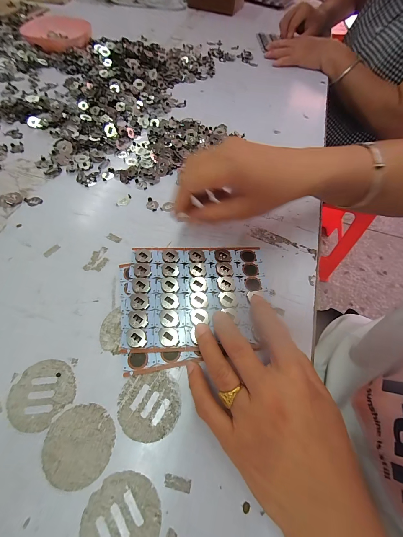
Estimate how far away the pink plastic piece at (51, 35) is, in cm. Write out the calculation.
Opposite edges: (19, 30), (91, 35)
Physical size ≈ 16.6 cm
Size in pixels = √((91 - 19)² + (35 - 30)²) = 72 px
Focal length ≈ 240 px
Distance from the camera = focal length × physical size / size in pixels = 240 × 16.6 / 72 = 55.3 cm
